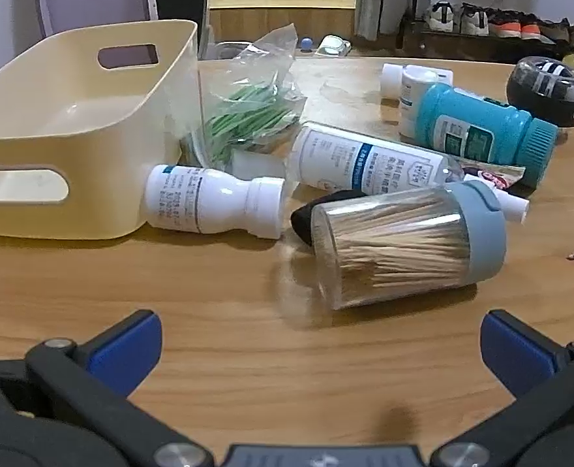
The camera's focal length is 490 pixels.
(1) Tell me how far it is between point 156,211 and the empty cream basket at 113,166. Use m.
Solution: Around 0.035 meters.
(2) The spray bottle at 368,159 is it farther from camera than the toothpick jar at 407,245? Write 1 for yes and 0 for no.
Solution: 1
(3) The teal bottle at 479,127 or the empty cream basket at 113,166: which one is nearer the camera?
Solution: The empty cream basket.
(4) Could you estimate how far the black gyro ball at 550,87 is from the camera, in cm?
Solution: Around 32.4 centimeters.
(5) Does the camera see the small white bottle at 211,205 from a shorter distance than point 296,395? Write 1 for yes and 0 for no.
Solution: 0
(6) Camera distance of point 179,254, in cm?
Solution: Around 25.1 centimeters.
